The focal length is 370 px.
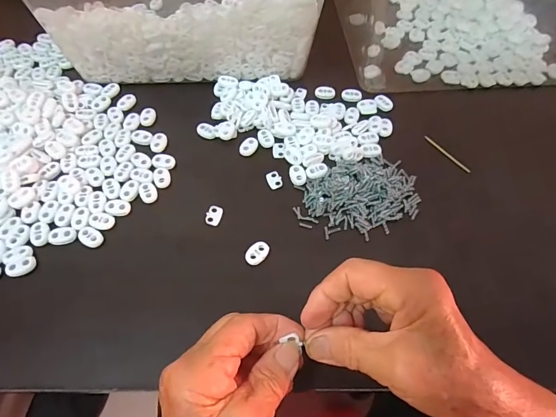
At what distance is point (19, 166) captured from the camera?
346mm

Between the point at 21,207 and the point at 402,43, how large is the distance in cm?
45.9

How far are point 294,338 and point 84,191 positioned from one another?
0.797 ft

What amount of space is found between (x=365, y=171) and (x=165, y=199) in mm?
193

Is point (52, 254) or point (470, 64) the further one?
point (470, 64)

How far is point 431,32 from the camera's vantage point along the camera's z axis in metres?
0.483

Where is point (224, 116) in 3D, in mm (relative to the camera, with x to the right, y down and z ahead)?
(-56, -96, 392)

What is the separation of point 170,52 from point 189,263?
223 millimetres

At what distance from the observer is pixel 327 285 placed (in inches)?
8.59

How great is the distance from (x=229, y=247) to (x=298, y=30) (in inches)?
8.90

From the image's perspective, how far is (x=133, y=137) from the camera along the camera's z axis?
1.253 ft

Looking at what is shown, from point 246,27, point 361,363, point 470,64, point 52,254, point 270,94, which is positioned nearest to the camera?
point 361,363

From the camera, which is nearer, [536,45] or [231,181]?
[231,181]

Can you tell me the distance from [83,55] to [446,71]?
40.6 centimetres

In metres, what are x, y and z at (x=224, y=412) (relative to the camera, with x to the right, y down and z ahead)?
(-0.025, 0.096, 0.175)

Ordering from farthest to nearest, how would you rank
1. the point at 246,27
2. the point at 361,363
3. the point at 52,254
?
the point at 246,27, the point at 52,254, the point at 361,363

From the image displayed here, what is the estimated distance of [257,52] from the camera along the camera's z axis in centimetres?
39.9

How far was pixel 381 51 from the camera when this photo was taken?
0.455 metres

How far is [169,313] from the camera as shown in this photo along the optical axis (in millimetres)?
315

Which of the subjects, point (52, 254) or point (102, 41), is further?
point (102, 41)

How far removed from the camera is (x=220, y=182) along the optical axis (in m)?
0.360

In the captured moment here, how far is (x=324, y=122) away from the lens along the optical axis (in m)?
0.385

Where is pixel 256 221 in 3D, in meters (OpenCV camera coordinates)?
(-0.020, 0.012, 0.344)
